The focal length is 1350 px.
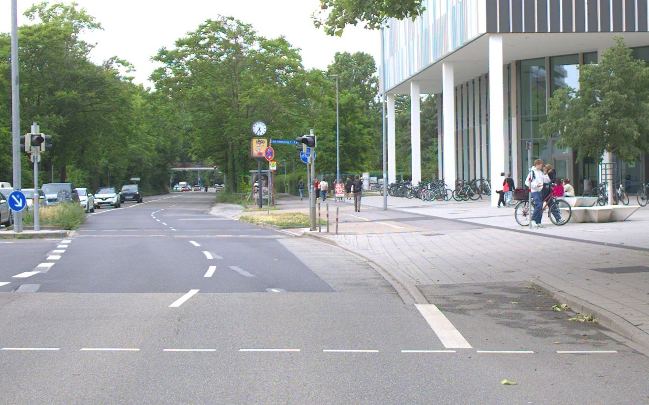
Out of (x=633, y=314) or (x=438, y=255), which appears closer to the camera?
(x=633, y=314)

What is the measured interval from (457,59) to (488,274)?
2255 inches

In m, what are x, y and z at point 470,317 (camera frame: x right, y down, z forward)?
(1.66, 1.30, 15.40)

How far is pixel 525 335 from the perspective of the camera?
13.7 m

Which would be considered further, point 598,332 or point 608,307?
point 608,307

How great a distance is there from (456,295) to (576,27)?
47545mm

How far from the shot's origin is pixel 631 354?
39.6ft

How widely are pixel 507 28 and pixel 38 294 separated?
47.7 metres

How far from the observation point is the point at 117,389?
9.82 m

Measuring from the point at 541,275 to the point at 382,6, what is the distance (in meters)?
4.89

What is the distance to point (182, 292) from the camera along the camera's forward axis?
18.7 metres

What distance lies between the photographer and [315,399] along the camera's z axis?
9.44 metres

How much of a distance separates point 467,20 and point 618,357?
59.3m

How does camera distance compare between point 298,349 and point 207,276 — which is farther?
point 207,276

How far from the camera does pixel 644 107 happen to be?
47179 millimetres

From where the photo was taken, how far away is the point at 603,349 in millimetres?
12461

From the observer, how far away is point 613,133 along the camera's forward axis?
4736 centimetres

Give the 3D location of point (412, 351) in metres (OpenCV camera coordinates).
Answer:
(0.80, 1.34, 12.30)

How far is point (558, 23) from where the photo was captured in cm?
6331

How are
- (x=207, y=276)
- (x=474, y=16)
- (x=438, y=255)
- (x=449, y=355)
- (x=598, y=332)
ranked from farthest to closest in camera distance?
(x=474, y=16) > (x=438, y=255) > (x=207, y=276) > (x=598, y=332) > (x=449, y=355)

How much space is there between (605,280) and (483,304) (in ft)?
9.85

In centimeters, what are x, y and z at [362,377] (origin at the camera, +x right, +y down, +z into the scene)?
(30, 136, 1051)

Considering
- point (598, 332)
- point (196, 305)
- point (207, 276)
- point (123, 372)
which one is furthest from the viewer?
point (207, 276)
